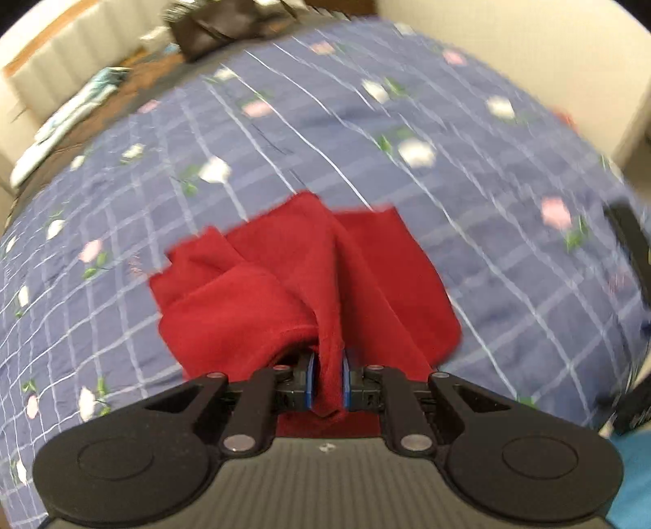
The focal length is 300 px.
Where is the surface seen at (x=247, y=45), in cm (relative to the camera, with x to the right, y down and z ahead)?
(-24.0, -70.8, 67.8)

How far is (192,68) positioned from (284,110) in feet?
1.877

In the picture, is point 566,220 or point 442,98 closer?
point 566,220

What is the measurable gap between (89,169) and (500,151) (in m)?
0.798

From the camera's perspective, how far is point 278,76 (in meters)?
0.492

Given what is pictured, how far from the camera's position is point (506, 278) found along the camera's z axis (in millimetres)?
274

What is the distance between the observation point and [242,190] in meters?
0.379

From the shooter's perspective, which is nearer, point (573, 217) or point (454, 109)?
point (573, 217)

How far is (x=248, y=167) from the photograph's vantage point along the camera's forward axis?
396 millimetres

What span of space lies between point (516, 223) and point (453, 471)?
1.102ft

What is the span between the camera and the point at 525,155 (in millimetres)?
337

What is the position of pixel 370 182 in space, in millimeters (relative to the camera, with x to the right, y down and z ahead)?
(52, -119, 349)

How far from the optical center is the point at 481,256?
28.9 cm

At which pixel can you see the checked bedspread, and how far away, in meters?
(488, 252), 0.290 meters

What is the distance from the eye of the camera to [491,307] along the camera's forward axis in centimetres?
26.4

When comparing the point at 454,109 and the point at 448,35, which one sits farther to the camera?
the point at 448,35

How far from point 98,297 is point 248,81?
0.490 metres

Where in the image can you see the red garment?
(309, 285)

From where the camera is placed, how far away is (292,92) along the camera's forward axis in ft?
1.498
